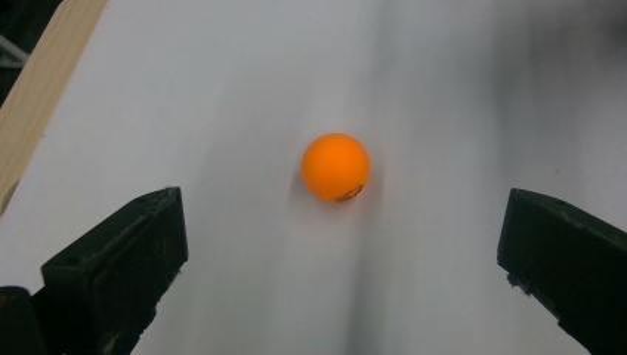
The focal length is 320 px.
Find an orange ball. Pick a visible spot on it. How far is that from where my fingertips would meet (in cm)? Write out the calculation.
Where the fingertips would meet: pixel (342, 196), depth ≈ 11.2 cm
Orange ball: pixel (336, 161), depth ≈ 16.7 cm
Ahead = object depth − fingertip depth = 16.7 − 11.2 = 5.5 cm
Right of the fingertips ≈ 0.2 cm
Down from the fingertips ≈ -1.4 cm
Distance = √(ahead² + right² + down²) = √(5.5² + 0.2² + (-1.4)²) = 5.7 cm
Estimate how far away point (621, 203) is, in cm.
17.0
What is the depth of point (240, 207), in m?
0.21
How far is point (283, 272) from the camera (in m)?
0.19
